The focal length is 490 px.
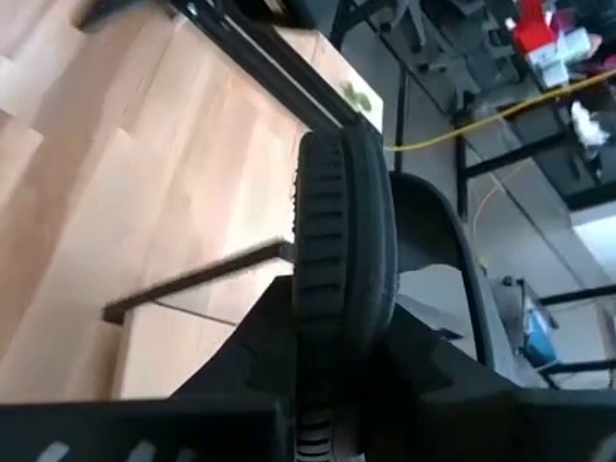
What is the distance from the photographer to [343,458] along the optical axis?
91mm

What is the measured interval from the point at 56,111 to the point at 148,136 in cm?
8.2

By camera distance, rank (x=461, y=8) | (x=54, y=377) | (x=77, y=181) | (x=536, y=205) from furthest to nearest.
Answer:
(x=536, y=205)
(x=461, y=8)
(x=77, y=181)
(x=54, y=377)

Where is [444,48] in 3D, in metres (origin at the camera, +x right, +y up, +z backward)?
(1.008, 1.354, -3.615)

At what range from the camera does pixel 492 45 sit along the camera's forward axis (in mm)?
3459

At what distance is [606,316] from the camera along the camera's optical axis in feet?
15.275

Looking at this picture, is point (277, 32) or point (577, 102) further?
point (577, 102)

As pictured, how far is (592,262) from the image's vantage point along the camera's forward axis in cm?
534.1

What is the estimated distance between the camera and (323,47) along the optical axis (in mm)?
706

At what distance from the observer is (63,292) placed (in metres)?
0.329

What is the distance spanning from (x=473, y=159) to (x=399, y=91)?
93.2cm

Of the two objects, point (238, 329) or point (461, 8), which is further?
point (461, 8)

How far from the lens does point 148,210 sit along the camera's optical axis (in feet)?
1.316

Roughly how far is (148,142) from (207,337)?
0.592 ft

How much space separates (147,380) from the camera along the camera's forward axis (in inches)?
12.96

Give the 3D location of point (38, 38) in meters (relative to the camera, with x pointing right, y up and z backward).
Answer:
(-0.213, 0.152, -0.365)

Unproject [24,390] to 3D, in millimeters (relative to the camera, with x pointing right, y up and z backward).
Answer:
(-177, -100, -293)

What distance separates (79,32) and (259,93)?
0.706 feet

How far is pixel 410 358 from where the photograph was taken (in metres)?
0.070

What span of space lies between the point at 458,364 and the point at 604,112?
345.7 cm

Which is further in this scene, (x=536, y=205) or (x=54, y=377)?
(x=536, y=205)

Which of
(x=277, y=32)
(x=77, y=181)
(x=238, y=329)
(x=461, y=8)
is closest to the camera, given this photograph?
(x=238, y=329)

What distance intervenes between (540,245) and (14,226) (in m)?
4.742
